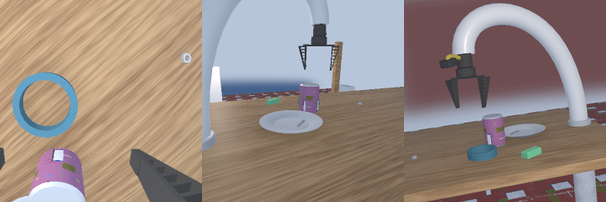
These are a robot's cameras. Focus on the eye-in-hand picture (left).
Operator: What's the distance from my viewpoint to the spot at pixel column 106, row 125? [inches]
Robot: 12.5 inches
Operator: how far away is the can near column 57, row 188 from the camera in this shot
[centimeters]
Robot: 20.6 centimeters
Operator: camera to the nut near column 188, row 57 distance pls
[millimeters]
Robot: 318 millimeters
